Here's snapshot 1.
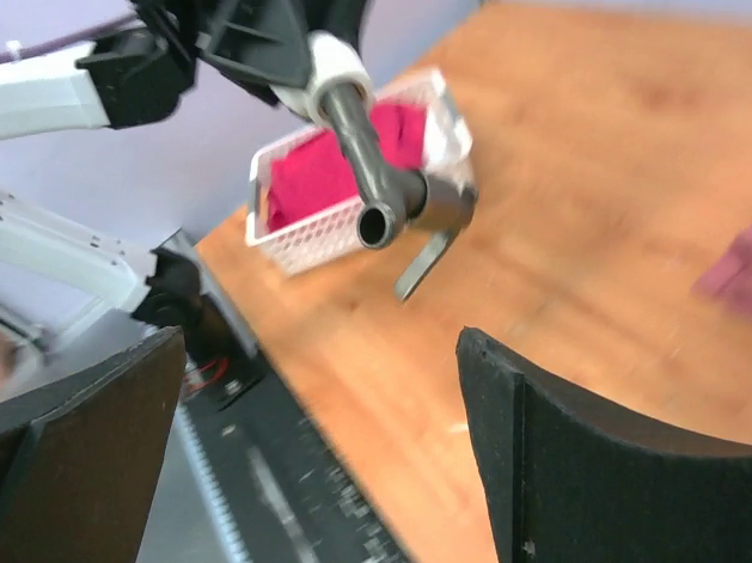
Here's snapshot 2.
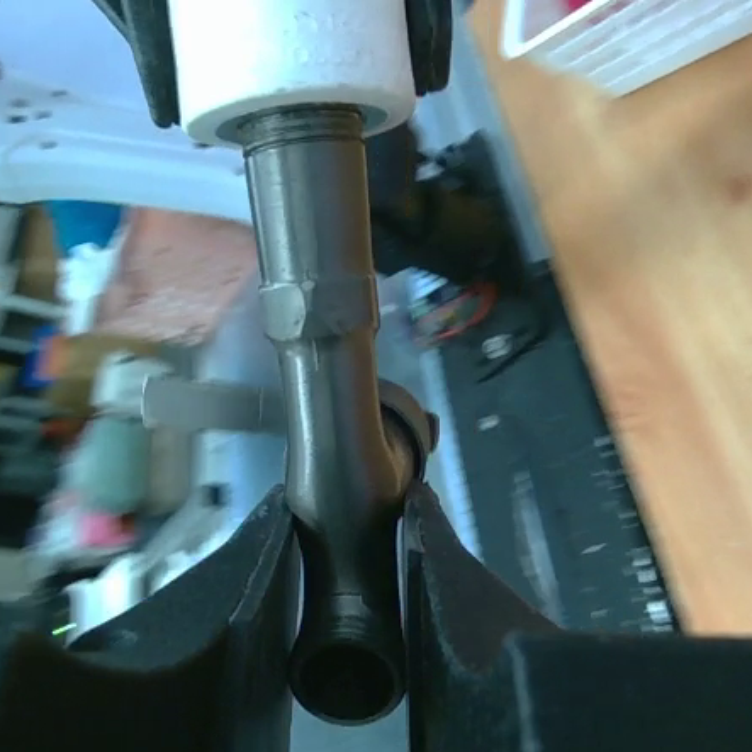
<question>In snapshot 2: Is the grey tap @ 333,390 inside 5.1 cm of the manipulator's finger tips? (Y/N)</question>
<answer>Y</answer>
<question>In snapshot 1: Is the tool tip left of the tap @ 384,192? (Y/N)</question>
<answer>Y</answer>
